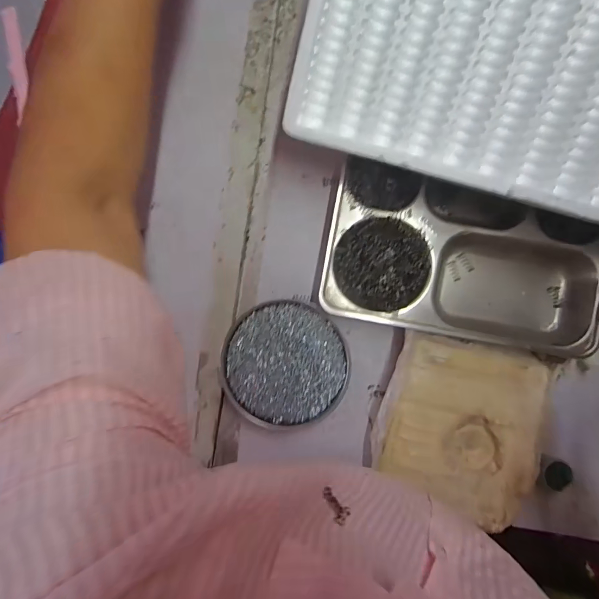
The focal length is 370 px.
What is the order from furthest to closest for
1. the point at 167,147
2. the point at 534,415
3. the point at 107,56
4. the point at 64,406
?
the point at 167,147 → the point at 534,415 → the point at 107,56 → the point at 64,406

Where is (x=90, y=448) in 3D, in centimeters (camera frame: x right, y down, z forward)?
(-9.9, 7.1, 17.6)

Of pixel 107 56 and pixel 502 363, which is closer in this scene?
pixel 107 56

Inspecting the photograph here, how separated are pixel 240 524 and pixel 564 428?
1.273ft

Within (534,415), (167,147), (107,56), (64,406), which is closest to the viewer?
(64,406)

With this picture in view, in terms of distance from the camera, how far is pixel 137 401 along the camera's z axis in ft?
0.666

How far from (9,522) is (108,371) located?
0.070 meters

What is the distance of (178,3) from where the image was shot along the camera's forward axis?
42.2 centimetres

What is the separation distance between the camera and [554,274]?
15.90 inches

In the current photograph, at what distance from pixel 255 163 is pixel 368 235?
6.01 inches

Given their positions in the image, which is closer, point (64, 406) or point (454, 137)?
point (64, 406)

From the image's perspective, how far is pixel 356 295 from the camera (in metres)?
0.386

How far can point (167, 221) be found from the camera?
1.361 feet

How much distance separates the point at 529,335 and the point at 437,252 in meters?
0.146

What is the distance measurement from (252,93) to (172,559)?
1.401 feet

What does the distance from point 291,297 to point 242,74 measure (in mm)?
256

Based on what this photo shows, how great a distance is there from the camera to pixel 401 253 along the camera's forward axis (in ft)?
1.259

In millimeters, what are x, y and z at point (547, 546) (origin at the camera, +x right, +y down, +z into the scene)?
(454, 453, 680)

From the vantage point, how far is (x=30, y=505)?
156mm

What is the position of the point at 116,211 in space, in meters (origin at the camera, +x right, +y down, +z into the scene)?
(-0.133, -0.063, 0.269)

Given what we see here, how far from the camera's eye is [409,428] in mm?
385

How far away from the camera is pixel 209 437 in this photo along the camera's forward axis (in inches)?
16.25
